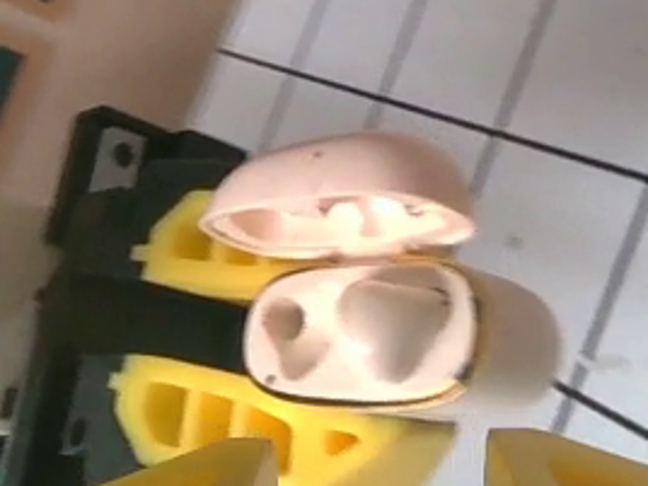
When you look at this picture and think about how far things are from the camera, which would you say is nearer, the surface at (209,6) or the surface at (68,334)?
surface at (68,334)
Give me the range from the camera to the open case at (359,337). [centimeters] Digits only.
14.2
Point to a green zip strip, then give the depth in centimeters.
green zip strip not visible
